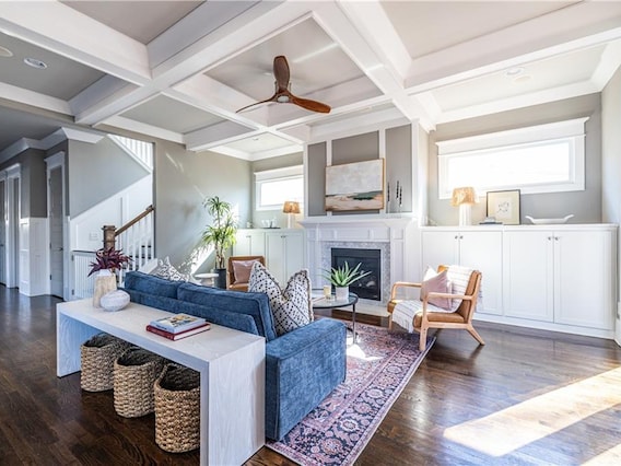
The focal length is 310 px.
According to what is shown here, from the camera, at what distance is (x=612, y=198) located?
3451 mm

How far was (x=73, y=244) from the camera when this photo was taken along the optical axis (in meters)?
5.02

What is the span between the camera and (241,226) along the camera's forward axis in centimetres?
688

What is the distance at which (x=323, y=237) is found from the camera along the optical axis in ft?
17.5

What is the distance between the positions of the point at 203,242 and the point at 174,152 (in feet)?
5.78

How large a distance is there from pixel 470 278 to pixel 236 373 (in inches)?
104

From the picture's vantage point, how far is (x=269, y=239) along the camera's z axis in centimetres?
613

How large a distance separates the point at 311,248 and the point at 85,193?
3.86 metres

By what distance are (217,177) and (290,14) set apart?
4562mm

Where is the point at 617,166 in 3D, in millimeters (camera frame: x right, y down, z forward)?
(3200, -691, 3333)

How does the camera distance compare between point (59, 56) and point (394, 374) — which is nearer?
point (394, 374)

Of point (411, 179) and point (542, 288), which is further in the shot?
point (411, 179)

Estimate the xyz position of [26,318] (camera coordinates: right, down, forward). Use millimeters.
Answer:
(-3824, 1156, 4178)

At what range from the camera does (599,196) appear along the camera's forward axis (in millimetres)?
3814

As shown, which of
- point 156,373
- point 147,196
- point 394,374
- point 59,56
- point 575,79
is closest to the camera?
point 156,373

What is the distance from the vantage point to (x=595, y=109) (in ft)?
12.5

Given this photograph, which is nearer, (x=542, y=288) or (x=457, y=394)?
(x=457, y=394)

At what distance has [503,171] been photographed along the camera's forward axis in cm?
437

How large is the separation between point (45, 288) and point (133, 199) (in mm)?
2215

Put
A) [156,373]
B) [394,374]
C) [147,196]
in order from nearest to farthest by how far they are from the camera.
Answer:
[156,373] < [394,374] < [147,196]

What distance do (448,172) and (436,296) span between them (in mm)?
2411

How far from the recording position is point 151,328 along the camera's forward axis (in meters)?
1.86

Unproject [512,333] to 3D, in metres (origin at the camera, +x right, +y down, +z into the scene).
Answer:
(2.31, 1.15, 3.64)
